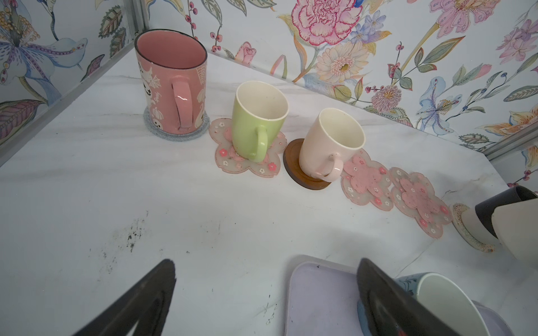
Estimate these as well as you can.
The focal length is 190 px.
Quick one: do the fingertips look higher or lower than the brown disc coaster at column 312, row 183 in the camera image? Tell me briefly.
The fingertips are lower in the camera image.

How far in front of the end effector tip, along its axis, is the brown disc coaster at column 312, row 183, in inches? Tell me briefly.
Looks like 9.2 inches.

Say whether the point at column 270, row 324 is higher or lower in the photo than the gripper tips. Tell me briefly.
In the photo, the point at column 270, row 324 appears lower than the gripper tips.

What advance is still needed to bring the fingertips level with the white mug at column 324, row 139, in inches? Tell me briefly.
Something like 7.9 inches.

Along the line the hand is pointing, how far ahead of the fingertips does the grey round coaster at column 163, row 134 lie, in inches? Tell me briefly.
9.5 inches from the fingertips.

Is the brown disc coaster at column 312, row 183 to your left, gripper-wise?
No

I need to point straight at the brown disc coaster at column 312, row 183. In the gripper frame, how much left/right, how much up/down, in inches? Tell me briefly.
You'd move 3.5 inches right and 3.9 inches down.

